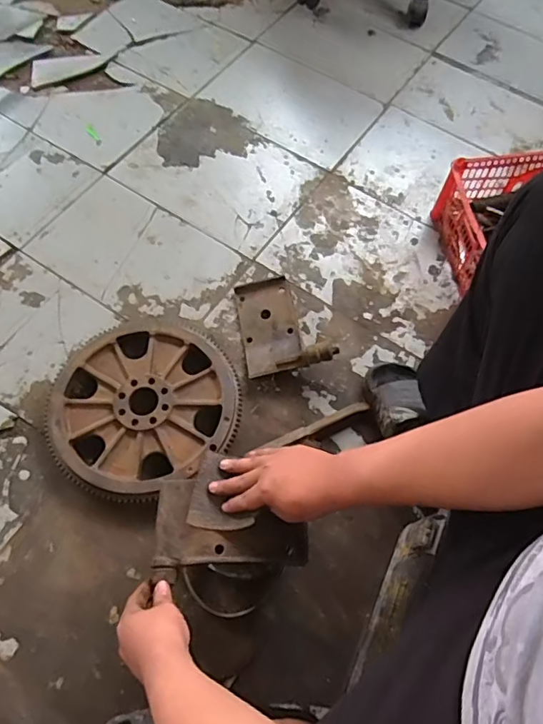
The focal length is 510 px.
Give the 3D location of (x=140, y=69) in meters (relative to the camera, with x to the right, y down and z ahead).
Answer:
(-0.303, -0.676, 1.185)

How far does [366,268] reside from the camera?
1015 mm

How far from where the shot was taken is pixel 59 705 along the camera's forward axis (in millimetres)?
691

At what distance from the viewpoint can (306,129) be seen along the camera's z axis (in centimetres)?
114.6

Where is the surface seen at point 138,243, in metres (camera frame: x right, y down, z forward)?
(-0.261, -0.233, 1.007)

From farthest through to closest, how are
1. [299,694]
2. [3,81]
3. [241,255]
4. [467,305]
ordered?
[3,81] → [241,255] → [299,694] → [467,305]

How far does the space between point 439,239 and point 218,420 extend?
0.585 metres

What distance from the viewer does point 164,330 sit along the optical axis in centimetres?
89.2

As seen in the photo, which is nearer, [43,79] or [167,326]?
[167,326]

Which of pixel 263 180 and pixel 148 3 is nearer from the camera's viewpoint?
pixel 263 180

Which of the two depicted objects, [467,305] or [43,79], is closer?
[467,305]

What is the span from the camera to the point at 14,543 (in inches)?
30.44

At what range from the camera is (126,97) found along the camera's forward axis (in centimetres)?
114.8

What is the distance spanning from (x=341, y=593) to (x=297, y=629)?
3.23 inches

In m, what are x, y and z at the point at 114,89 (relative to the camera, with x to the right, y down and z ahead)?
(-0.354, -0.615, 1.157)

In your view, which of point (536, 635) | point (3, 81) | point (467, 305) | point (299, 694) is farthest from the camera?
point (3, 81)

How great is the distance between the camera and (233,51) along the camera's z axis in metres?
1.225

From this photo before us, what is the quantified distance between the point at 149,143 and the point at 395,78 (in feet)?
1.978

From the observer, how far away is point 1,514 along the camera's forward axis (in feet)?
2.595

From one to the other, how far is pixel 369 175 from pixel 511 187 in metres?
0.286

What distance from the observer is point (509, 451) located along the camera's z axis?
1.398 feet

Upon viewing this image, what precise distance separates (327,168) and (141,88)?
470 mm

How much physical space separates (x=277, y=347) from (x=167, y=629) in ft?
1.650
